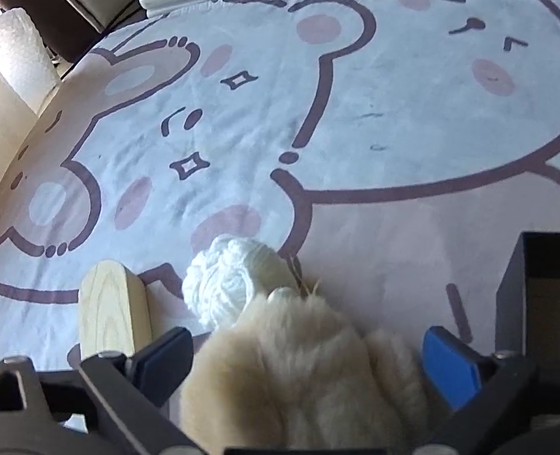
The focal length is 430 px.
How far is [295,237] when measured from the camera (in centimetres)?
27.5

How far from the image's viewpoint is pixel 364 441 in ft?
0.481

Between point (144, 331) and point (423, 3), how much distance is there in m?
0.379

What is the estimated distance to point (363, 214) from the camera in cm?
26.9

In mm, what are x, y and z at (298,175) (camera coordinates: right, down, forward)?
(13, -36, 302)

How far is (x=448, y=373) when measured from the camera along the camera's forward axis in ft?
0.350

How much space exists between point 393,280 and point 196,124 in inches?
8.67

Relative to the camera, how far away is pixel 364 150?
297mm

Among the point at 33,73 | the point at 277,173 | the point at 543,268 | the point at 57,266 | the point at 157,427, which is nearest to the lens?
the point at 157,427

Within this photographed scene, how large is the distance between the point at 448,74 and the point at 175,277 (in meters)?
0.259

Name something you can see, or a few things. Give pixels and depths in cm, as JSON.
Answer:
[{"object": "oval wooden board", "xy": [113, 310], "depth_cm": 26.1}, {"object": "white yarn ball", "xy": [231, 282], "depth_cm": 21.9}, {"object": "cream plush toy", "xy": [304, 374], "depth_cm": 16.0}, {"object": "bear-print cloth", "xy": [419, 101], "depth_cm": 30.6}]

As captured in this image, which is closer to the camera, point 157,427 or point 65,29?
point 157,427

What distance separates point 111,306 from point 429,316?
194mm

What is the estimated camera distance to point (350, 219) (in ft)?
0.887

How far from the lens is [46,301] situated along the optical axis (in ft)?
1.037

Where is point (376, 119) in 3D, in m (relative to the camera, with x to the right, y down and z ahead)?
(0.071, -0.080, 0.308)

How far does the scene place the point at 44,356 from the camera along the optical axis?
0.287m
